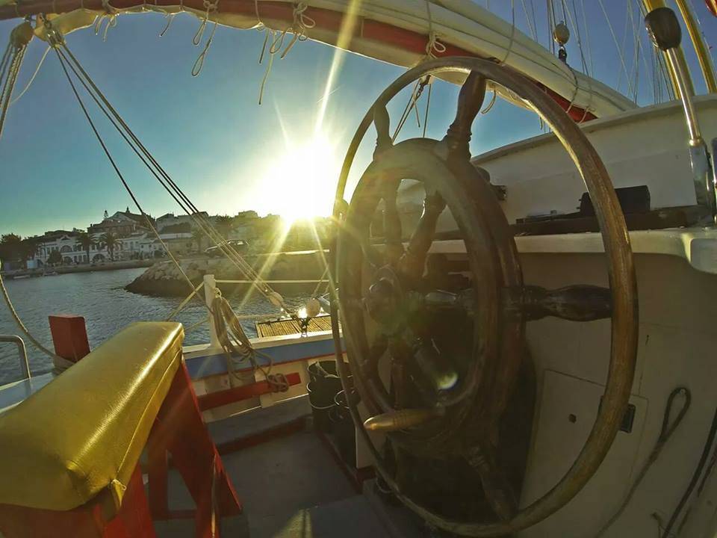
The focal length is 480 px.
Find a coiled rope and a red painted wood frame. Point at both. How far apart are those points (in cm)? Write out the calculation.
Coiled rope: pixel (241, 345), depth ≈ 274.2 cm
Red painted wood frame: pixel (243, 392), depth ≈ 268.7 cm
Gap across the image ≈ 25.8 cm
Depth gap = 274.2 − 268.7 = 5.5 cm
Distance = √(gap across the image² + depth gap²) = √(25.8² + 5.5²) = 26.4 cm
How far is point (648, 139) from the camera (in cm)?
151.4
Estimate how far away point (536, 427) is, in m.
1.393
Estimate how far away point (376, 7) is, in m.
2.770
